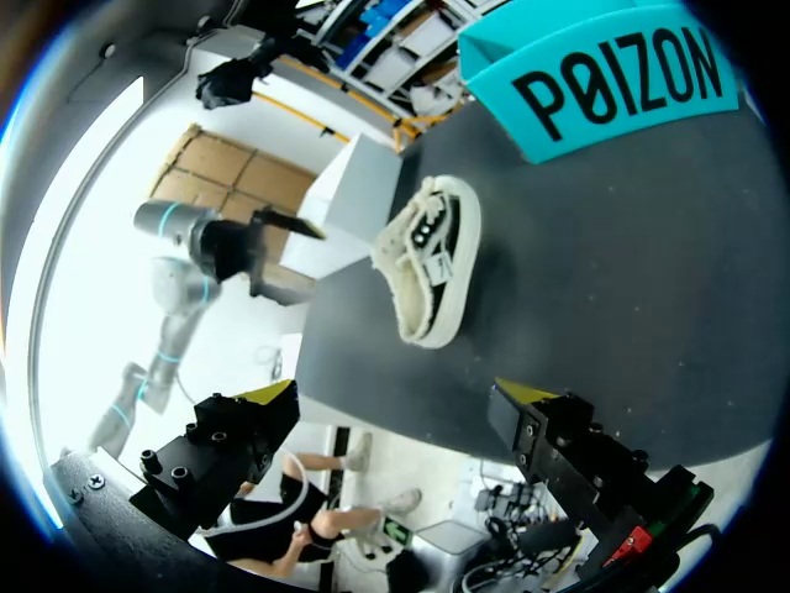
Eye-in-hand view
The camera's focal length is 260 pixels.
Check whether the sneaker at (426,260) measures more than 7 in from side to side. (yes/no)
no
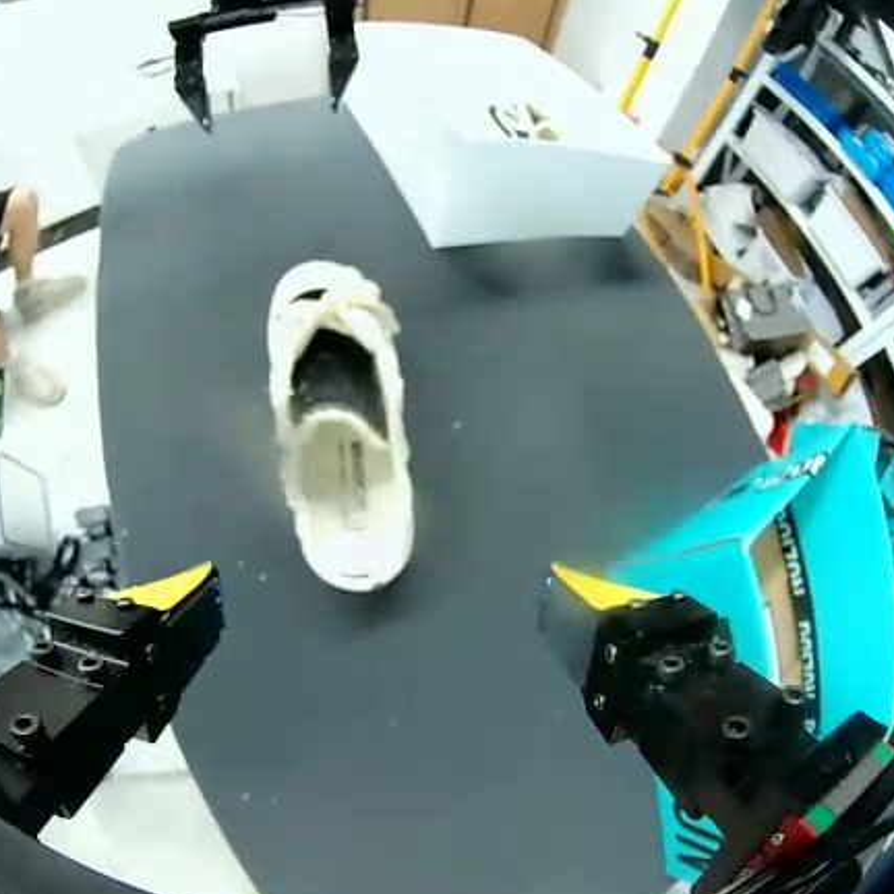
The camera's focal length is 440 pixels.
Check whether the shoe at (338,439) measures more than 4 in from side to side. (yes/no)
no
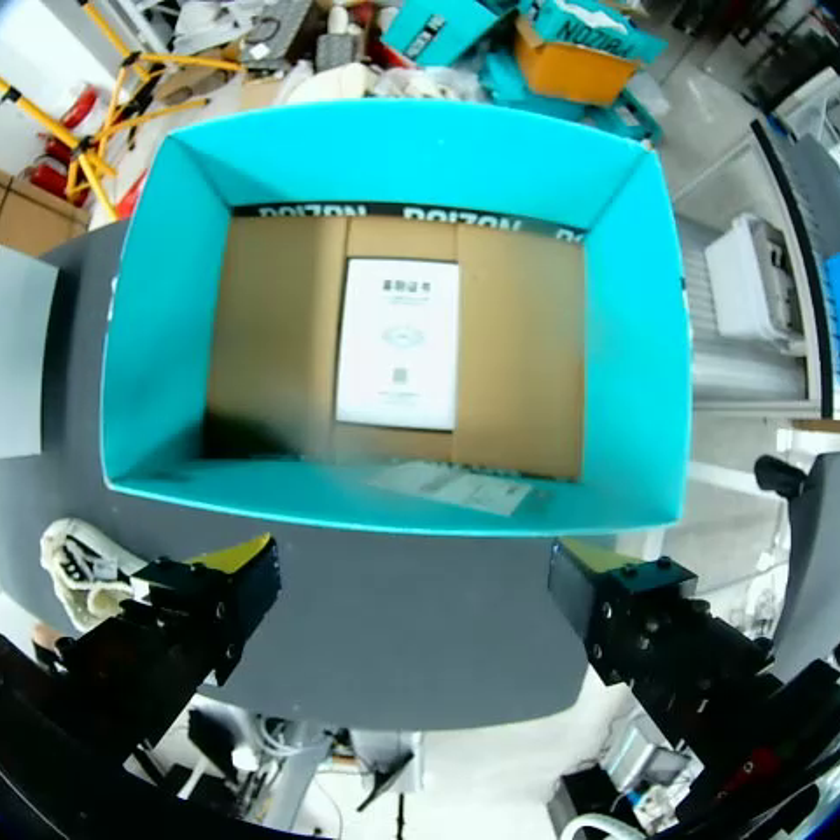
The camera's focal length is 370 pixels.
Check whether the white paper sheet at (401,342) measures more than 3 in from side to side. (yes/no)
yes
